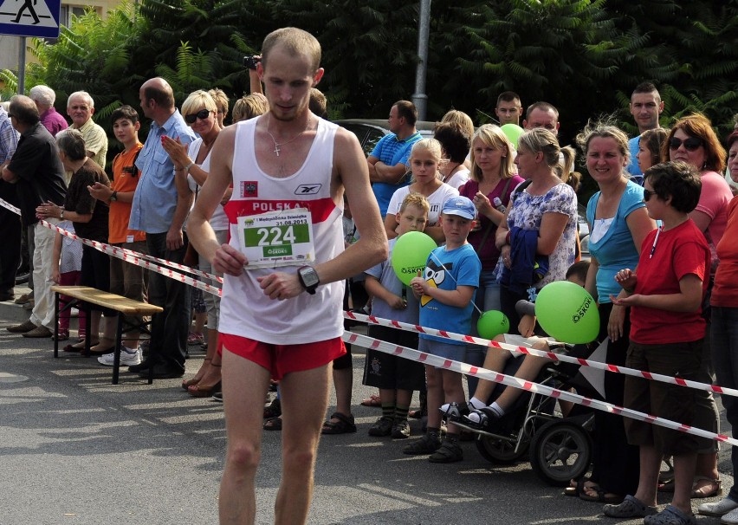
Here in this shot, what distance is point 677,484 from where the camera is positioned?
6.05 metres

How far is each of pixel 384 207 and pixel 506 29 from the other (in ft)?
23.0

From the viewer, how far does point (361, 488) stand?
6.52 metres

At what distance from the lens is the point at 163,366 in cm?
958

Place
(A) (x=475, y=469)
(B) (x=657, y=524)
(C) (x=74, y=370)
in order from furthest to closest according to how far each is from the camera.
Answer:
1. (C) (x=74, y=370)
2. (A) (x=475, y=469)
3. (B) (x=657, y=524)

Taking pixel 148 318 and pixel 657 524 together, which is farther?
pixel 148 318

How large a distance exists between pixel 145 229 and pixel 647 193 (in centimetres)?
485

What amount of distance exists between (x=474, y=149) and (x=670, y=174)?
2.20m

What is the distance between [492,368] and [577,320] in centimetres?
74

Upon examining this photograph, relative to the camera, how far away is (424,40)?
15758mm

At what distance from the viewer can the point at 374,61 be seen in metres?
16.6

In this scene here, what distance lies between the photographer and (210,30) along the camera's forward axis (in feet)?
58.5

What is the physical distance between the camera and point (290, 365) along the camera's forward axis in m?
4.48

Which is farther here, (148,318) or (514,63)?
(514,63)

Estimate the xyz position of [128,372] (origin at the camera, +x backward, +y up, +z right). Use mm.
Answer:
(-9781, -927, -2033)

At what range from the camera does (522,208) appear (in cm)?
740

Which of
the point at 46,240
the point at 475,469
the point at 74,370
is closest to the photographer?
the point at 475,469

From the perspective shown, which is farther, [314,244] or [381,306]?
[381,306]

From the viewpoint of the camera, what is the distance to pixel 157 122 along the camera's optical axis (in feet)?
31.7

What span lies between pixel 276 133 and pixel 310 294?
635 millimetres

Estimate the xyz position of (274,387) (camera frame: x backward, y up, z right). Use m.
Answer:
(-9.17, -0.99, -0.75)

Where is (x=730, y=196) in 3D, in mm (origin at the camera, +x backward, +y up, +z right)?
(-6559, 376, 2051)

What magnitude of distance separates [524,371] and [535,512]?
0.96m
